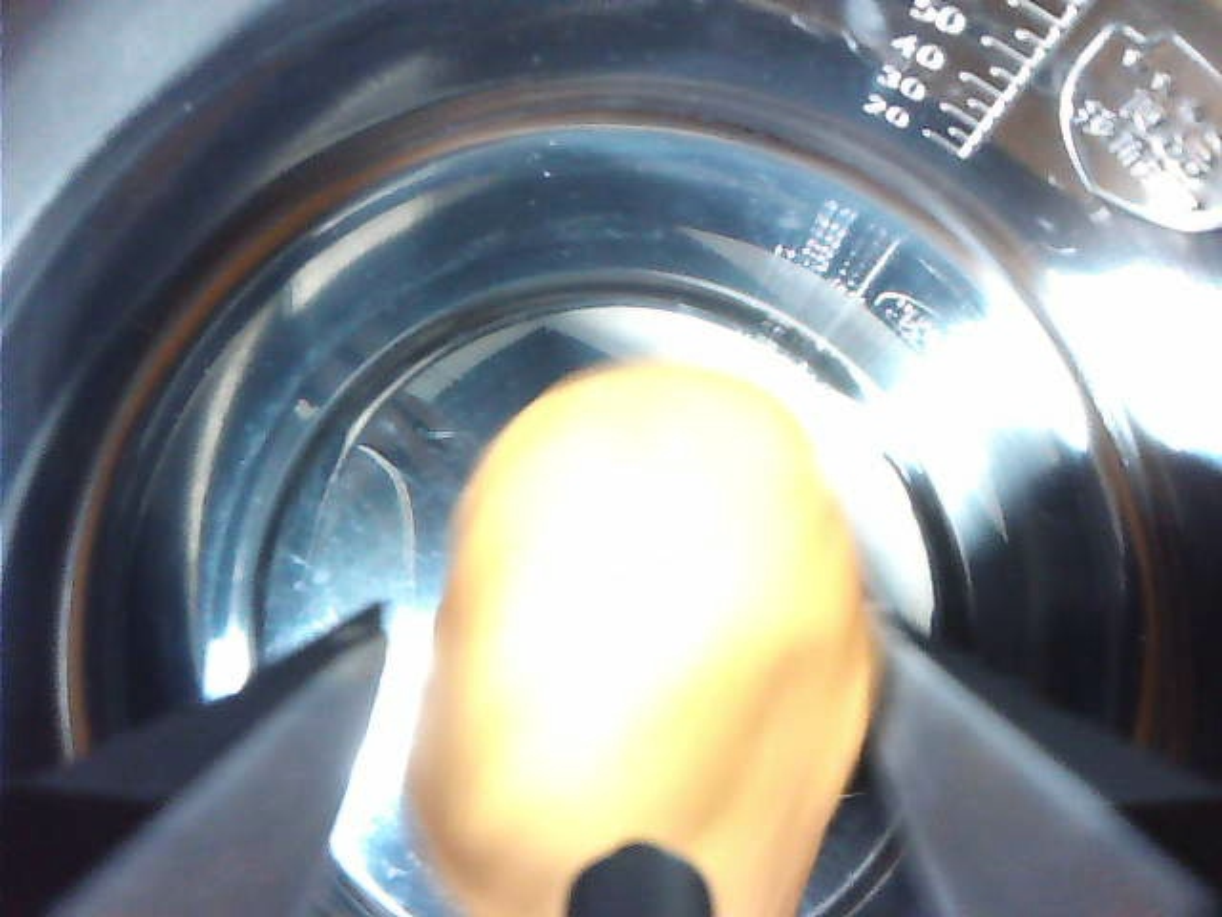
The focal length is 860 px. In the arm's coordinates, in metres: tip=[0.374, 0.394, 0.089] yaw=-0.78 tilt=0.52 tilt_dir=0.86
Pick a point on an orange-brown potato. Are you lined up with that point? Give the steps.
Orange-brown potato: at (650, 612)
Spot straight below the gripper: (625, 622)
Gap right in the picture ≈ 0.004 m
Gap up in the picture ≈ 0.003 m
Picture right, in the arm's axes = (cos(yaw), sin(yaw)) = (cos(-0.78), sin(-0.78)) = (0.711, -0.703)
Picture up, in the arm's axes = (-sin(yaw), cos(yaw)) = (0.703, 0.711)
Move = gap right × picture right + gap up × picture up = 0.004 × (0.711, -0.703) + 0.003 × (0.703, 0.711) = (0.005, -0.001) m
Target = tip + move = (0.374, 0.394) + (0.005, -0.001) = (0.379, 0.393) m
Distance to move = √(0.005² + (-0.001)²) = 0.005 m
Lined up (within 0.02 m)? 0.005 < 0.02, so yes
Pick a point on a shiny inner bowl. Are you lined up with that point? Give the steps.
Shiny inner bowl: at (189, 304)
Spot straight below the gripper: (625, 622)
Gap right in the picture ≈ -0.072 m
Gap up in the picture ≈ 0.050 m
Picture right, in the arm's axes = (cos(yaw), sin(yaw)) = (cos(-0.78), sin(-0.78)) = (0.711, -0.703)
Picture up, in the arm's axes = (-sin(yaw), cos(yaw)) = (0.703, 0.711)
Move = gap right × picture right + gap up × picture up = -0.072 × (0.711, -0.703) + 0.050 × (0.703, 0.711) = (-0.016, 0.086) m
Target = tip + move = (0.374, 0.394) + (-0.016, 0.086) = (0.358, 0.480) m
Distance to move = √((-0.016)² + 0.086²) = 0.087 m
Lined up (within 0.02 m)? 0.087 ≥ 0.02, so no
